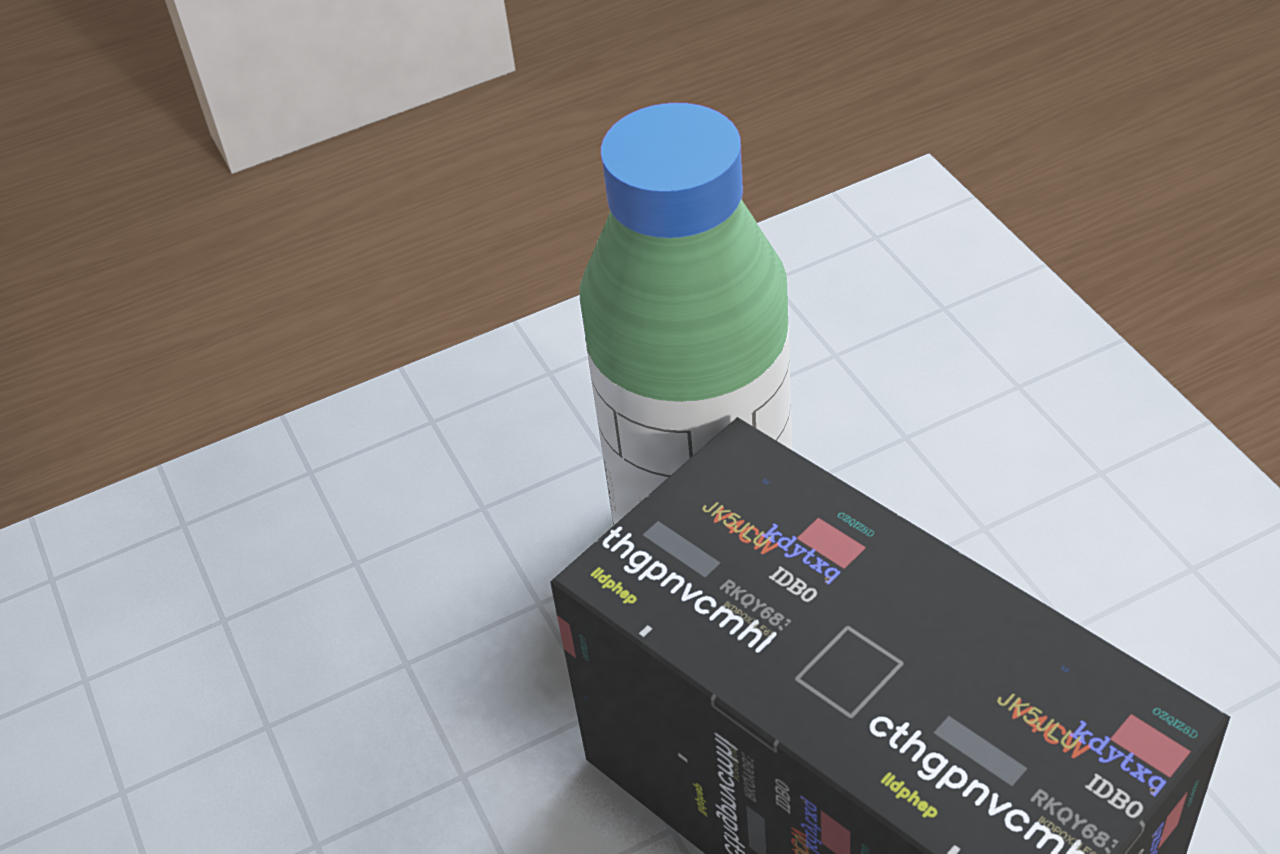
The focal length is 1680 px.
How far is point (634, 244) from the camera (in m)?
0.37
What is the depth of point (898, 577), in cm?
35.5
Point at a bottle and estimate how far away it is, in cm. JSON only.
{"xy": [680, 301], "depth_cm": 37.0}
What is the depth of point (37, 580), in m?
0.47
